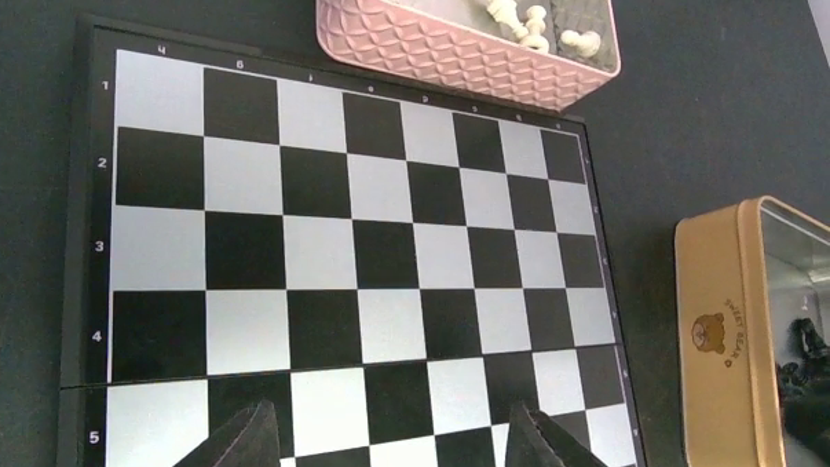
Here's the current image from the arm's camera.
Measured at the fingertips, my distance to the board seen at (362,248) is 148 mm.
Taken left-right from the claw, the pink tin seen at (431,48) is located 16 mm to the right.
To line the gripper up with the pink tin seen at (431,48) in its own frame, it must move 46 mm up.
The forward distance from the fingertips along the gripper's pointing direction to the pink tin seen at (431,48) is 217 mm.
The distance from the camera to the tan tin seen at (727,372) is 322 mm.
To bring the tool in line with the tan tin seen at (727,372), nudge it right.
